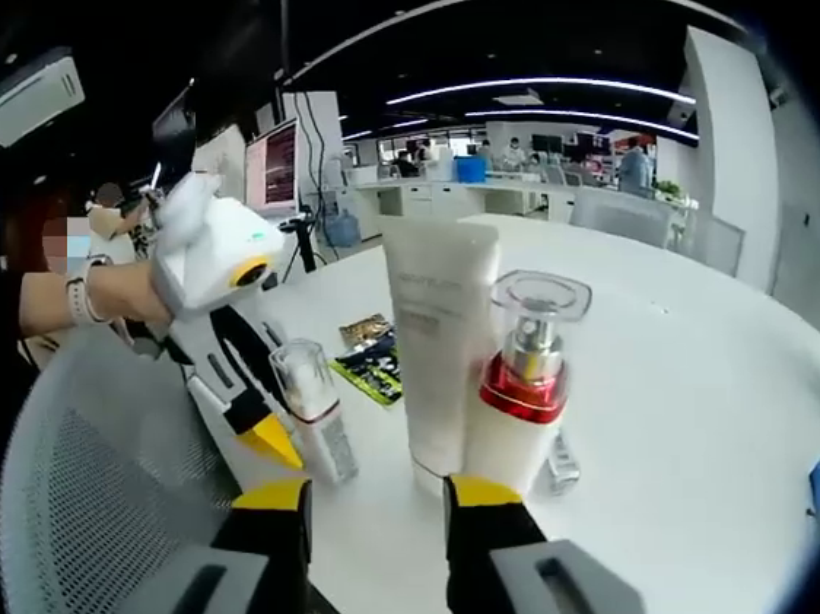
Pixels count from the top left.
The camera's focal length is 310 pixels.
<question>Along the viewing direction, how far away is the white tube at <442, 263>? Roughly is fine.</question>
<answer>5 inches</answer>
<question>would the white bottle at <302, 372> be more than 0.6 inches across</question>
<answer>yes</answer>
<question>What distance separates the white bottle at <302, 372> from the white tube at <442, 263>? Roughly is fine.</question>
<answer>4 inches</answer>
<question>How far is the white bottle at <302, 372> from where the picture was taken? Roughly is fine.</question>
<answer>7 inches</answer>
